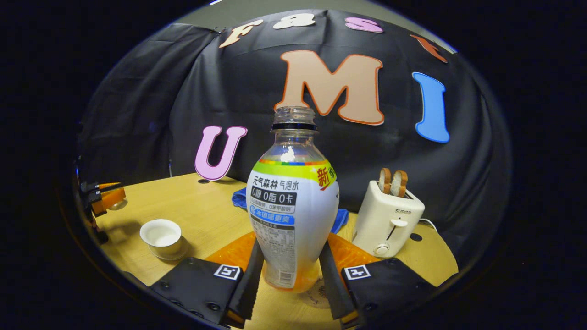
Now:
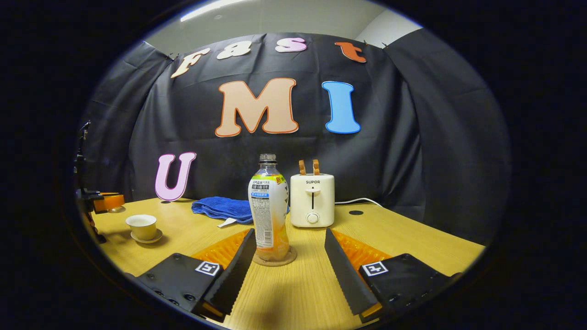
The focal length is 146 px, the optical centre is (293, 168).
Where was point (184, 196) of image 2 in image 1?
[228, 175]
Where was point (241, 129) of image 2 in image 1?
[311, 109]
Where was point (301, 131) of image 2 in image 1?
[385, 125]
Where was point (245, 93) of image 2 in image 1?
[317, 65]
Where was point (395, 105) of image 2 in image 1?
[477, 121]
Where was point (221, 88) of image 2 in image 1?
[284, 56]
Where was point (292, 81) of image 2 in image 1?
[378, 62]
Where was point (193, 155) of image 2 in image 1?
[244, 130]
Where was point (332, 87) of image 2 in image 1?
[424, 81]
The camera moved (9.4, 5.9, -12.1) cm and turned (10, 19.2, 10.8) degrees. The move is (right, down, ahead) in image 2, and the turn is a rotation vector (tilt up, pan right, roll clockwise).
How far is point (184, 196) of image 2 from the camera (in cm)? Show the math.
Same point in image 1: (228, 175)
Lens distortion: too large to triangulate
Depth ≈ 65.2 cm
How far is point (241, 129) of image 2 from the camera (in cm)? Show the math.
Same point in image 1: (311, 109)
Lens distortion: too large to triangulate
Depth ≈ 61.3 cm
